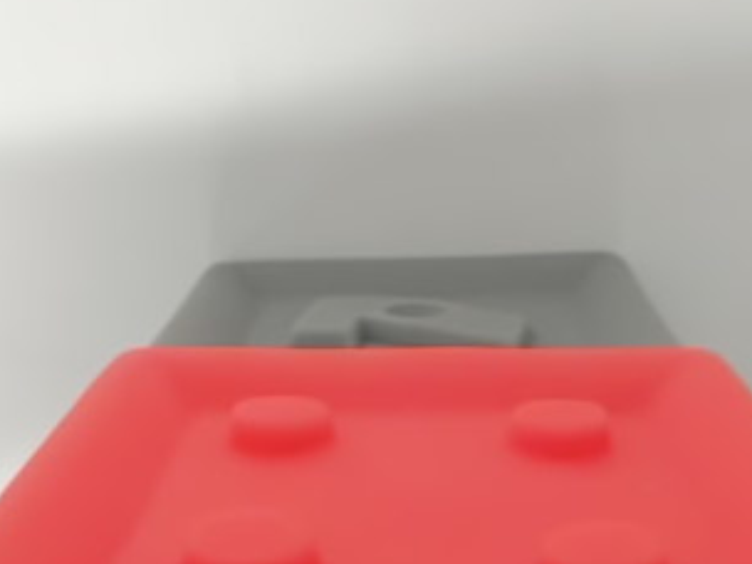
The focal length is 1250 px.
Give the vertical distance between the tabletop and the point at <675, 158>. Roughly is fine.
Approximately 0 cm.

